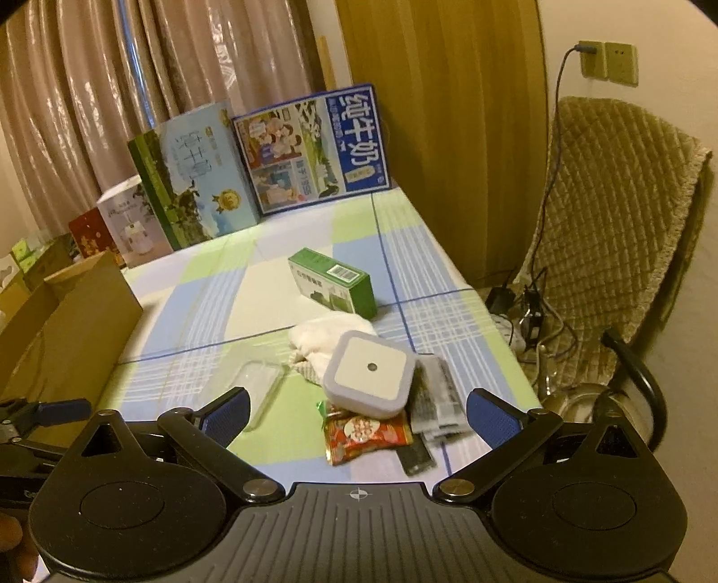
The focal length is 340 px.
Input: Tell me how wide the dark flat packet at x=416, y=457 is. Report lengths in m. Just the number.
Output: 0.023
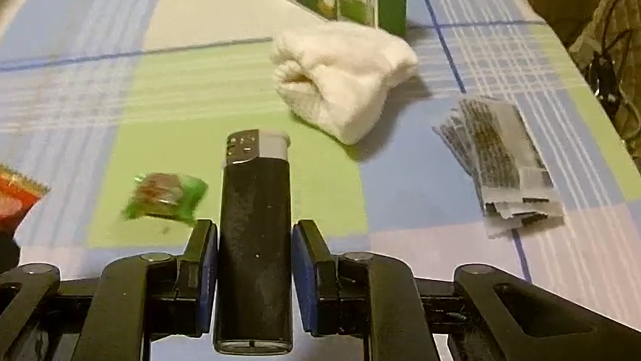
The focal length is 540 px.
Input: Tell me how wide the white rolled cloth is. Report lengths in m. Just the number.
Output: 0.074
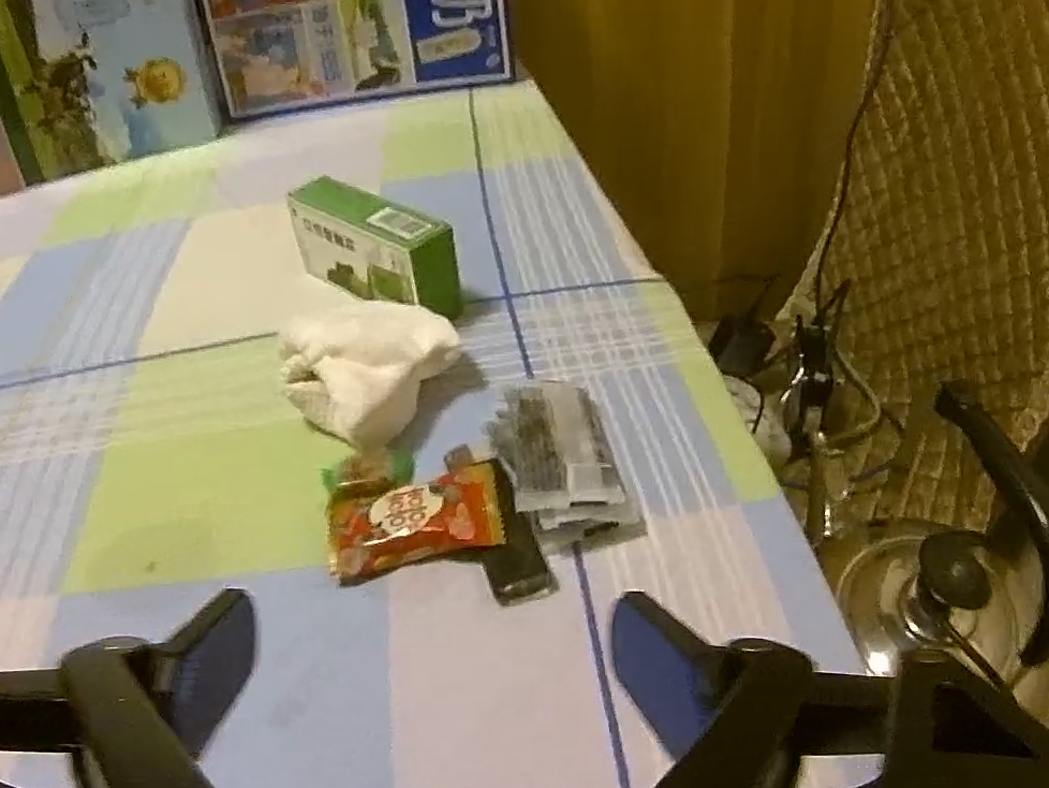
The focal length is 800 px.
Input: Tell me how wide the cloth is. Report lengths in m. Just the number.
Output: 0.068
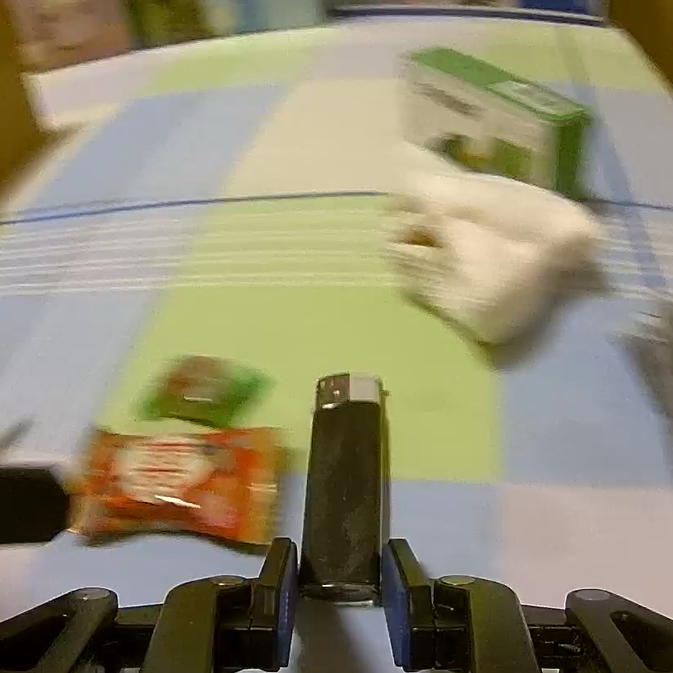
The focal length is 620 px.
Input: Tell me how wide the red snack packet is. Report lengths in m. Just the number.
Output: 0.034
